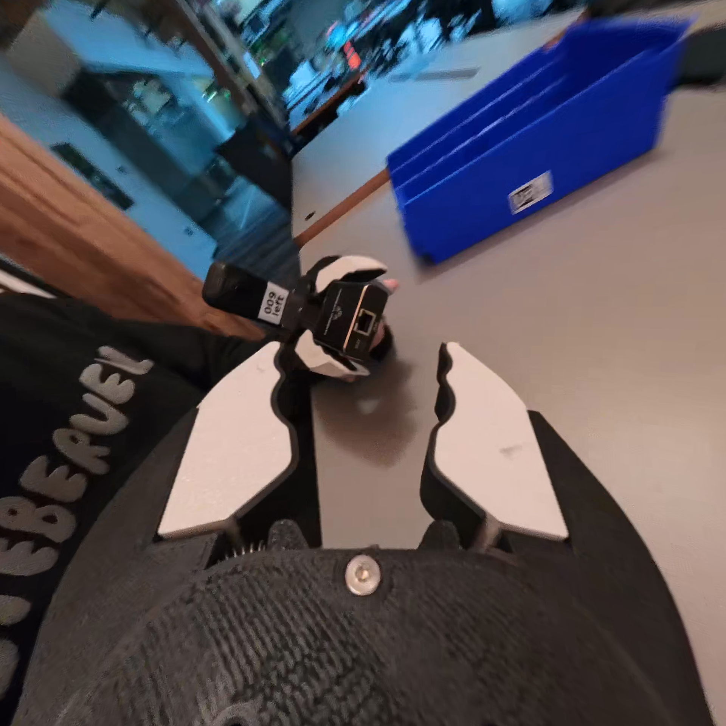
What is the direct line distance between the blue bin seen at [530, 157] and the bench seen at [550, 353]? No need to be exact. Spell it out.
Two hundred twenty-five millimetres
What is the direct line distance between the point at [61, 96] and the point at [705, 333]? No need to be exact. Spell it out.
Six thousand three hundred eighty-six millimetres
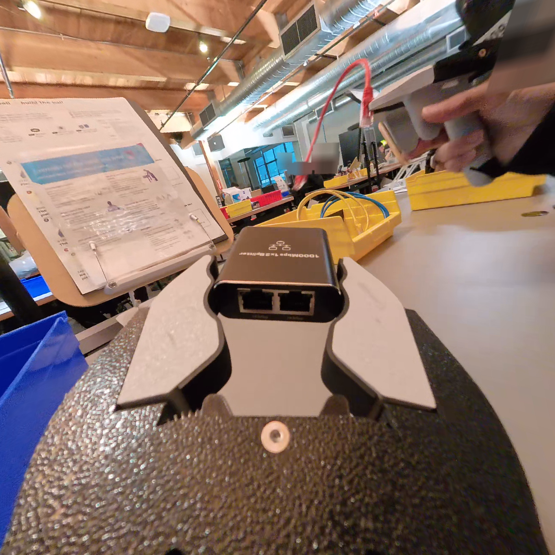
What is the direct line distance between the blue bin seen at [33, 375] and the point at [441, 72]? No need to be exact. Spell it out.
Four hundred thirty-seven millimetres
What is the direct line distance between the document stand seen at [99, 192] and the yellow bin seen at [345, 228]? No need to be exact. Spell it out.
Four hundred seventy-three millimetres
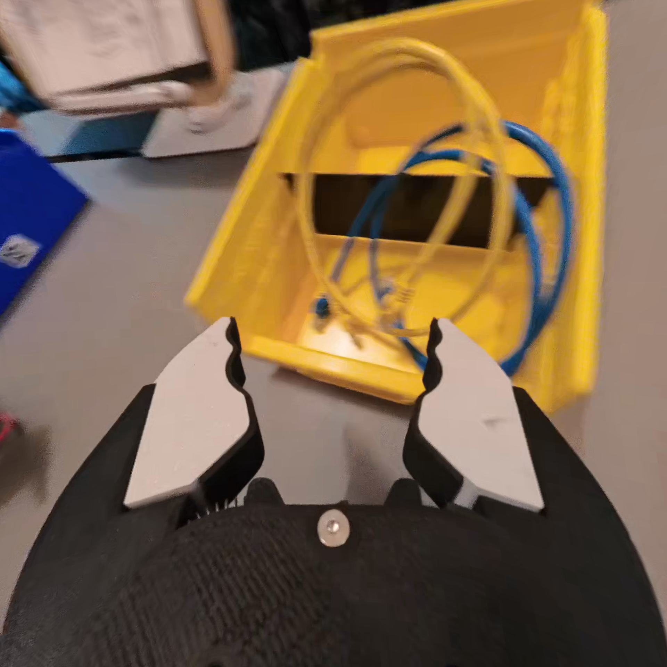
What is the direct line distance between the point at [547, 388] and the yellow bin seen at [260, 231]? No need to be exact. Spell it out.
Two hundred fifteen millimetres
What is the direct line distance between the point at [432, 269] and the point at [185, 131]? No need to be exact. Spell it out.
Four hundred sixty-six millimetres
